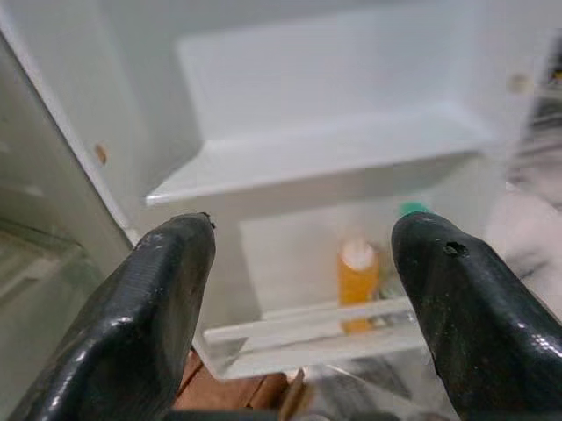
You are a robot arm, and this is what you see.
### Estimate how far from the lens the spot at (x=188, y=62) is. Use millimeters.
308 mm.

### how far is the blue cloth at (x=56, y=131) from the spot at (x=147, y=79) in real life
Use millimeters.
The camera can't see the blue cloth from here.

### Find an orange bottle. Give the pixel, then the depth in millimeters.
(x=358, y=273), 452 mm

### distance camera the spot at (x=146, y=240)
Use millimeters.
75 mm.

